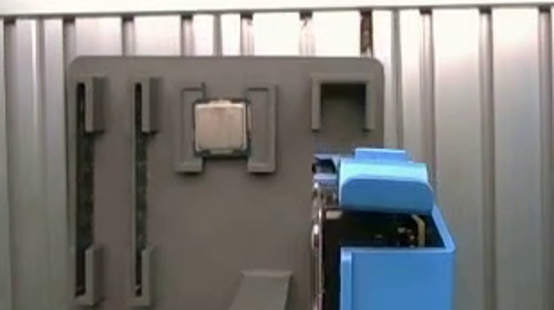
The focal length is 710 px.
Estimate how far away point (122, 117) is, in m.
0.463
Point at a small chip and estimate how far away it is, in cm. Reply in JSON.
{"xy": [223, 126], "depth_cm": 45.5}
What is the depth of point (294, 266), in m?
0.469
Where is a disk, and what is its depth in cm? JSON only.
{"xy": [393, 271], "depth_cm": 12.0}
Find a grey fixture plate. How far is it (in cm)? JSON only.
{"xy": [156, 264], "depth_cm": 46.5}
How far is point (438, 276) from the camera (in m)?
0.120
